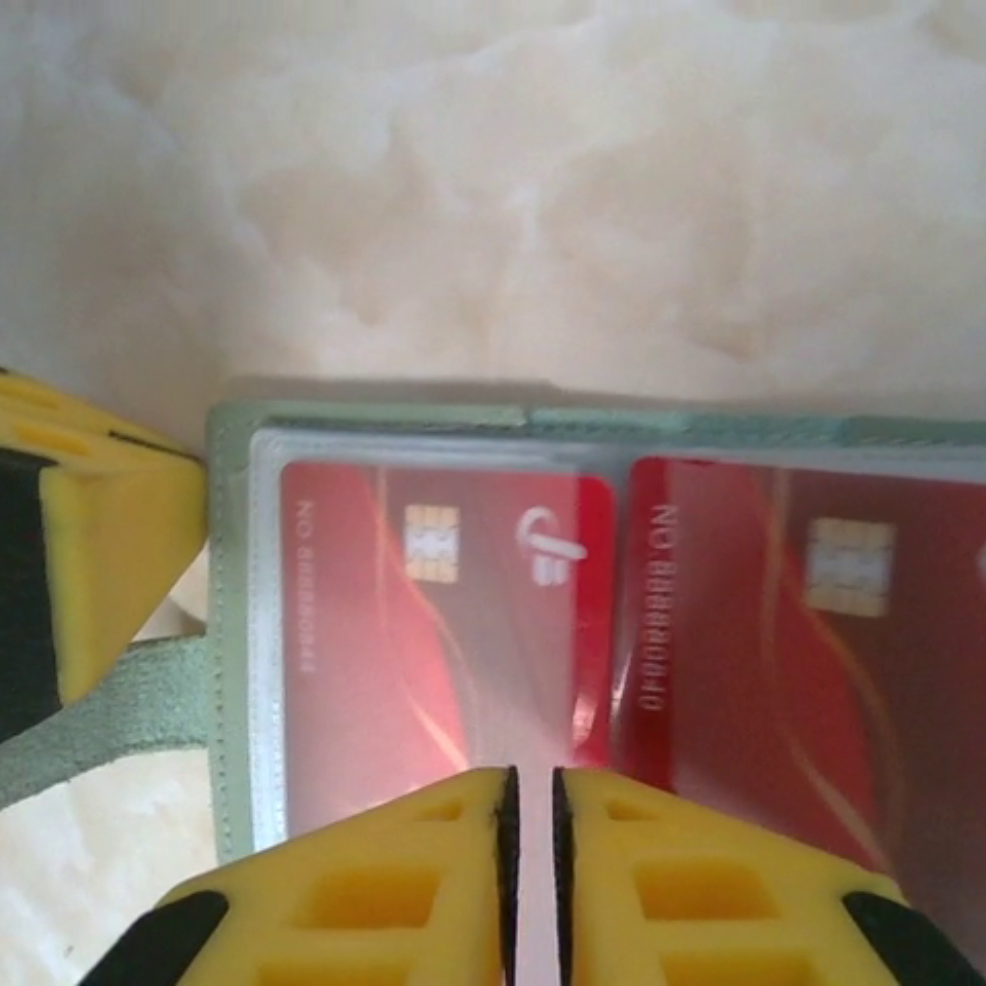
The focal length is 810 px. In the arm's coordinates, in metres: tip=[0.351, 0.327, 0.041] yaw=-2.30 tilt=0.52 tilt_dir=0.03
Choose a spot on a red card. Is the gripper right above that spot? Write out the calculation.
Red card: at (446, 594)
Where the gripper would land: (573, 764)
Gap right in the image ≈ -0.021 m
Gap up in the image ≈ 0.020 m
Image right, in the arm's axes = (cos(yaw), sin(yaw)) = (cos(-2.30), sin(-2.30)) = (-0.666, -0.746)
Image up, in the arm's axes = (-sin(yaw), cos(yaw)) = (0.746, -0.666)
Move = gap right * image right + gap up * image up = -0.021 * (-0.666, -0.746) + 0.020 * (0.746, -0.666) = (0.029, 0.002) m
Goal = tip + move = (0.351, 0.327) + (0.029, 0.002) = (0.380, 0.329) m
Length of the move = sqrt(0.029^2 + 0.002^2) = 0.029 m
Lined up (within 0.02 m)? 0.029 >= 0.02, so no
